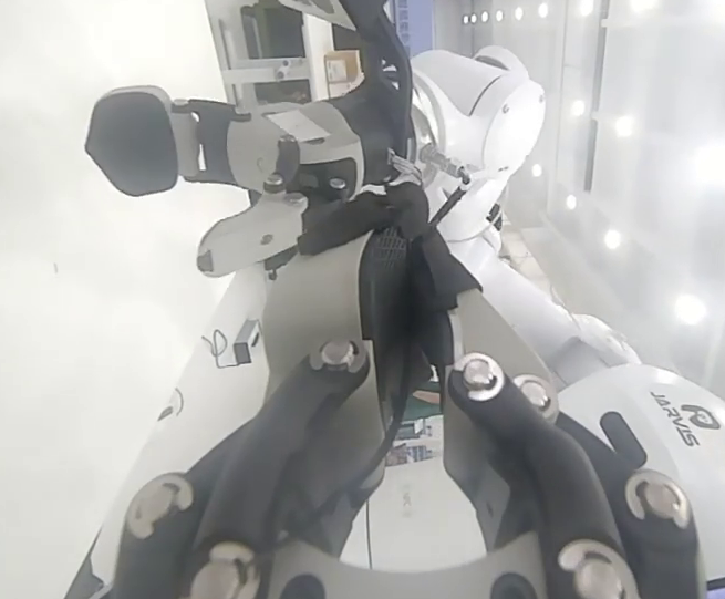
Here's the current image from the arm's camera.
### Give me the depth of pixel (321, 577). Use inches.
2.7 in.

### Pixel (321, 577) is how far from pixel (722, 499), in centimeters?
48.2 cm.

